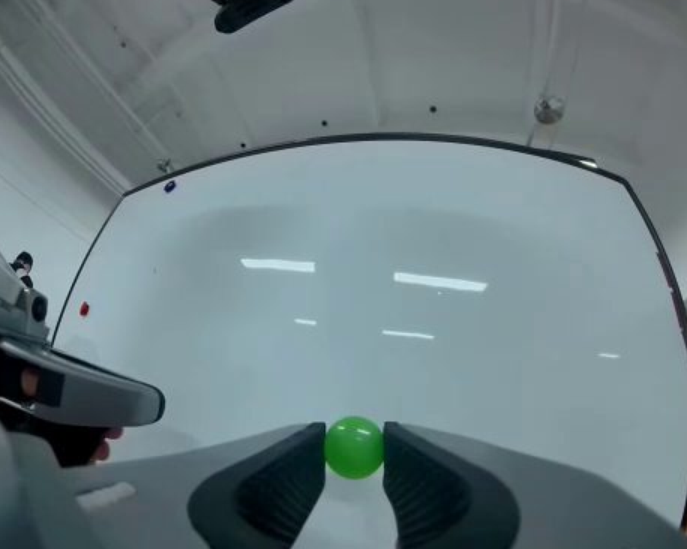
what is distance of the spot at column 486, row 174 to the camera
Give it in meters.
0.257 meters
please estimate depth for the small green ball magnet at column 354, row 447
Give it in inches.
3.5 inches
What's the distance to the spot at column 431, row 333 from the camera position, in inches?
6.9 inches
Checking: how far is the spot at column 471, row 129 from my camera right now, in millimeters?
1837 millimeters
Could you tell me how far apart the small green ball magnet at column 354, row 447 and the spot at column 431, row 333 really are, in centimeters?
11.5 centimeters
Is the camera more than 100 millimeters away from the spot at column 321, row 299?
yes
